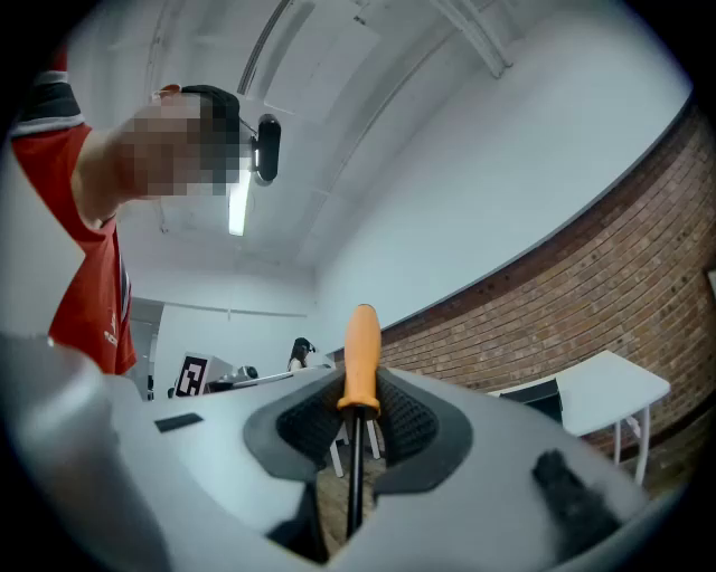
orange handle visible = yes
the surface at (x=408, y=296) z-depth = 4.6 feet
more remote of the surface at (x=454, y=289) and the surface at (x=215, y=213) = the surface at (x=215, y=213)
